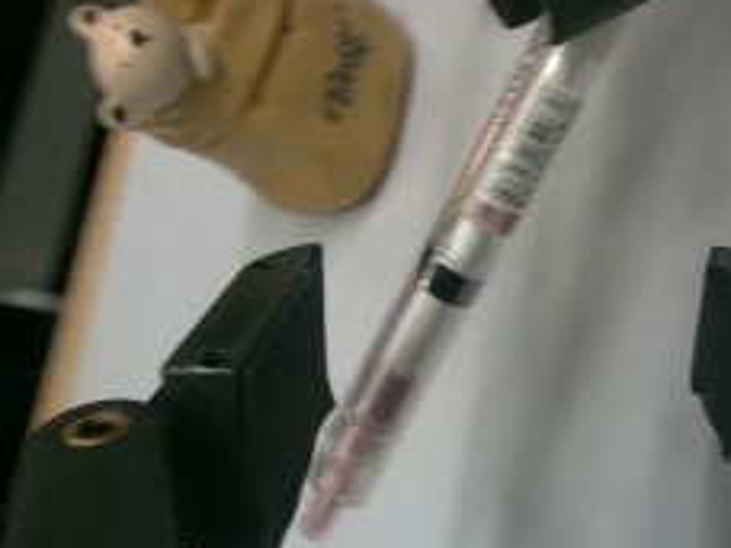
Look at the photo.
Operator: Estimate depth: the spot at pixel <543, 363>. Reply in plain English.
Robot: The spot at pixel <543, 363> lies at roughly 18.8 cm from the camera.
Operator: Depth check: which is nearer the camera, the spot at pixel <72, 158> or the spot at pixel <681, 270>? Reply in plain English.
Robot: Between the spot at pixel <72, 158> and the spot at pixel <681, 270>, the one that comes first in depth is the spot at pixel <681, 270>.
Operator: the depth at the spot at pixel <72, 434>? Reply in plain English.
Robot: From the viewpoint of this photo, the spot at pixel <72, 434> is 7.2 cm away.
